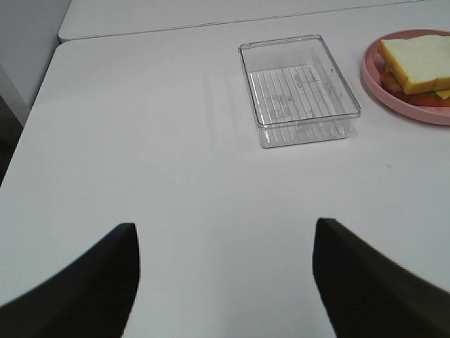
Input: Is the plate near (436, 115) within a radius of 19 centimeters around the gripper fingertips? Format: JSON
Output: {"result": false}
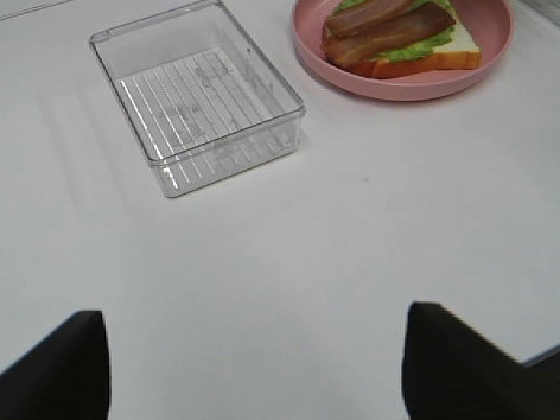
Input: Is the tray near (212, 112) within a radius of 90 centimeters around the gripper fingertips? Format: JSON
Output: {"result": true}
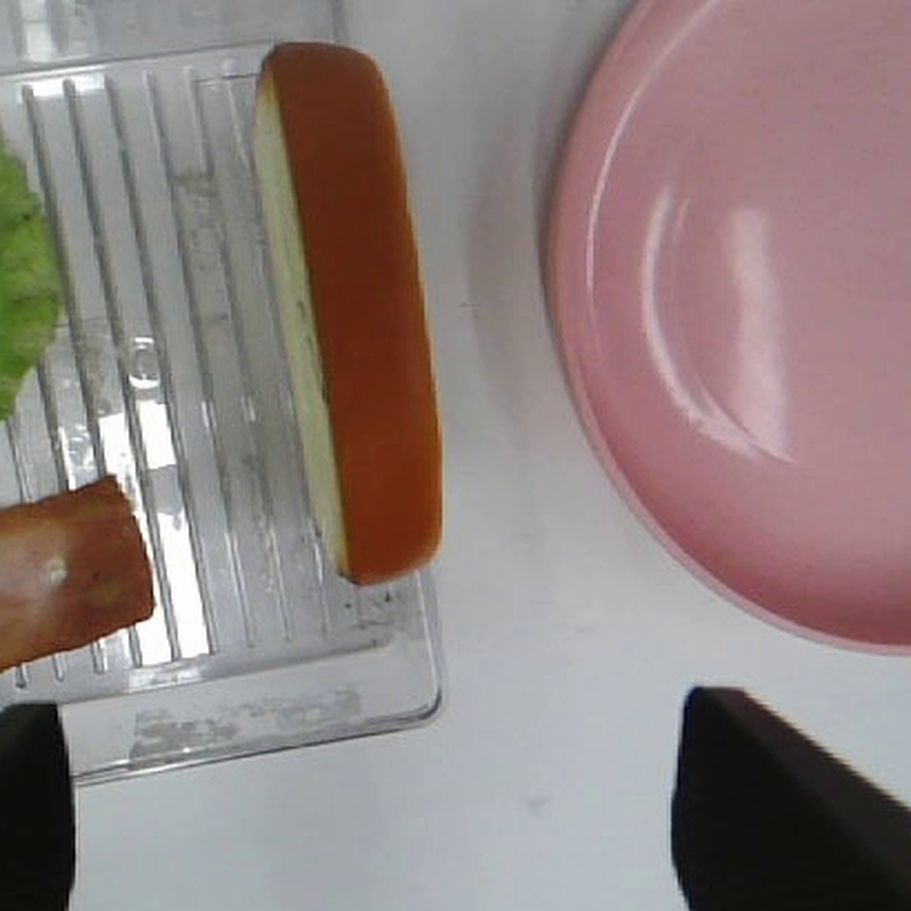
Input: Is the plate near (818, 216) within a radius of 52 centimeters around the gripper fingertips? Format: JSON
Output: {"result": true}
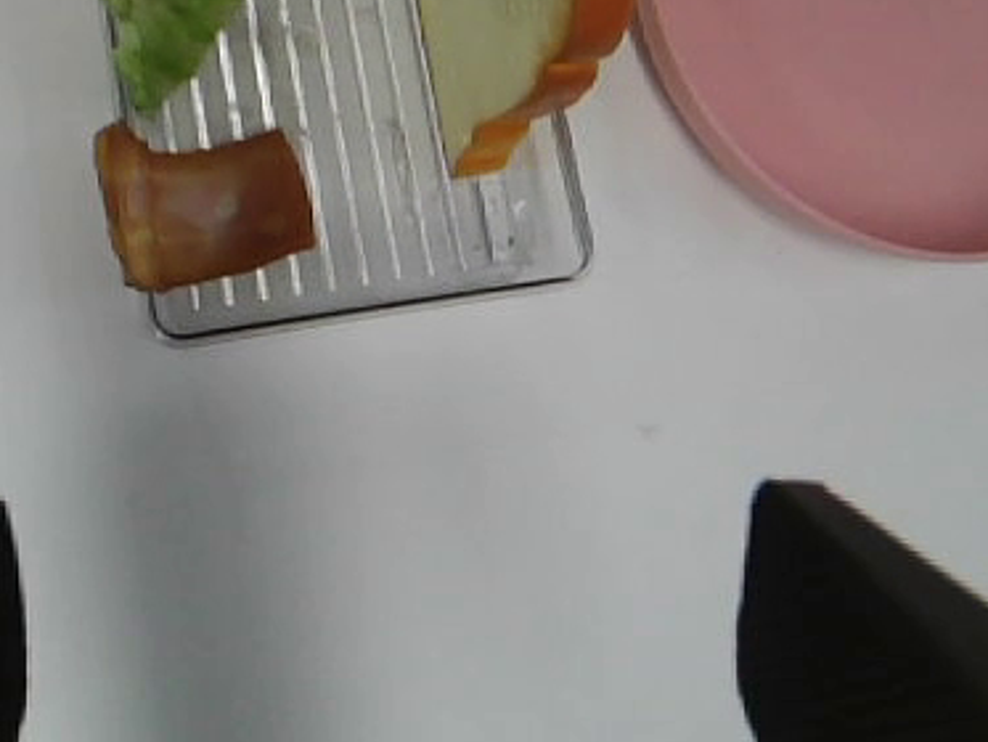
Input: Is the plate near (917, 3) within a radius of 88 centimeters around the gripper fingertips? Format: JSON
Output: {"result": true}
